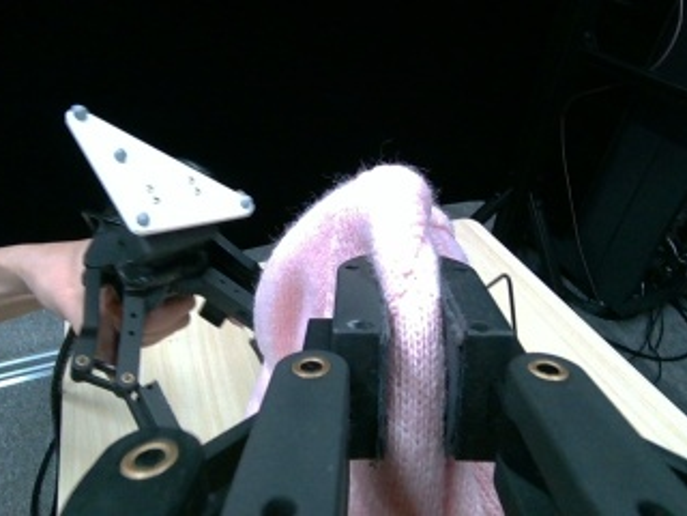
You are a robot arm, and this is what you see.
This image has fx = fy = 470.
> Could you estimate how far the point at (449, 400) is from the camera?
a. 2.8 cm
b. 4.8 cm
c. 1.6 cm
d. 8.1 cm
d.
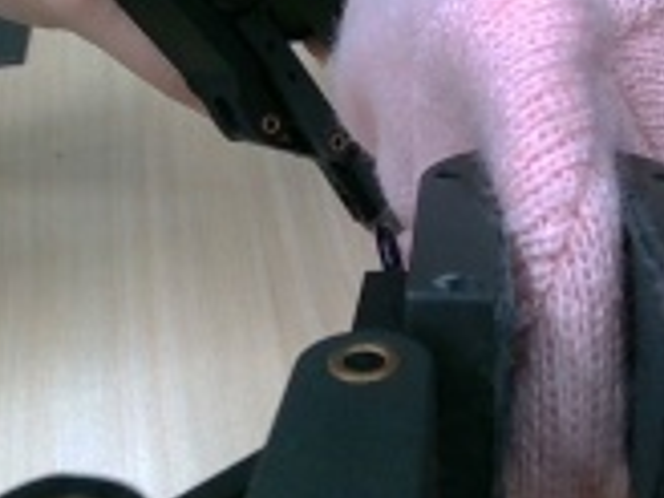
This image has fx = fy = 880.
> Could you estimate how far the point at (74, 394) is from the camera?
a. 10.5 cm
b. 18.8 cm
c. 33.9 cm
c.
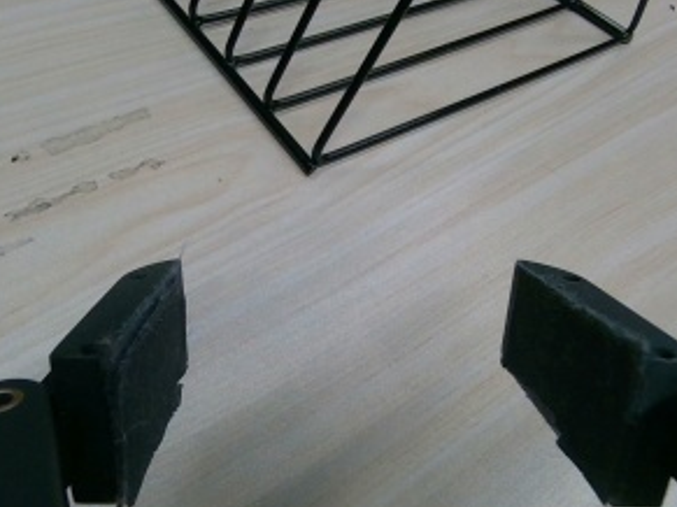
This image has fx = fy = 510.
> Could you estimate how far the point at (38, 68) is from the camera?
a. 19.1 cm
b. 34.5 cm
a.
